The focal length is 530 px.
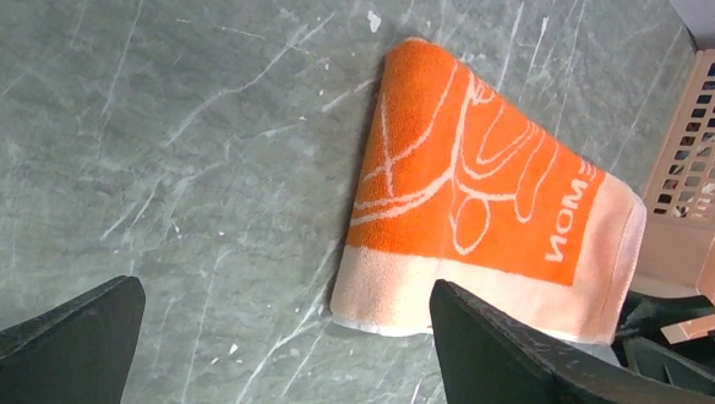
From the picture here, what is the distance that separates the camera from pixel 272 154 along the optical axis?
1.001 feet

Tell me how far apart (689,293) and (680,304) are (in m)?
0.096

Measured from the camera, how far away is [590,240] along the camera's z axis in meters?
0.543

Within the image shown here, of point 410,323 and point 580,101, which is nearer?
point 410,323

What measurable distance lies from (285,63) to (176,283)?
138 mm

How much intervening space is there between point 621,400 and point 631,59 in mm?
626

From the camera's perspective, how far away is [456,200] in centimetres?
38.5

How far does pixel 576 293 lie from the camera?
1.784 feet

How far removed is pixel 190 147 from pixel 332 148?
0.097 m

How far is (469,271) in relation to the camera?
421mm

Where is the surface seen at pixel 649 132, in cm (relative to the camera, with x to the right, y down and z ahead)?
(35.2, -8.3, 67.7)

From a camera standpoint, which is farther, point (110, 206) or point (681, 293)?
point (681, 293)

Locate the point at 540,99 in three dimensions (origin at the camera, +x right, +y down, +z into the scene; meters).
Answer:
(0.163, -0.091, 0.495)

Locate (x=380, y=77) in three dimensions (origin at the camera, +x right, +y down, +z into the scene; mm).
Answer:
(14, -81, 355)

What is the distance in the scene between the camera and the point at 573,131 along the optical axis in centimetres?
54.8

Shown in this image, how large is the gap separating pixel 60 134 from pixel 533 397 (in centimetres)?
22.1

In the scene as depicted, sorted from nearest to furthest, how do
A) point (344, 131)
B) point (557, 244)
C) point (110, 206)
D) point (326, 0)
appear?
point (110, 206) → point (326, 0) → point (344, 131) → point (557, 244)

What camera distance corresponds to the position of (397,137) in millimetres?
324

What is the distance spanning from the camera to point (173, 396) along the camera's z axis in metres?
0.282

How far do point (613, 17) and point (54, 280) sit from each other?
565 millimetres

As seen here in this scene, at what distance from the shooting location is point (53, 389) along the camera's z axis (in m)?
0.091

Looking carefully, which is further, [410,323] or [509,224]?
[509,224]

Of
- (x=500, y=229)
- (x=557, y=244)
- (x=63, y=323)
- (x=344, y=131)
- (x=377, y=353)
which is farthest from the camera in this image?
(x=557, y=244)
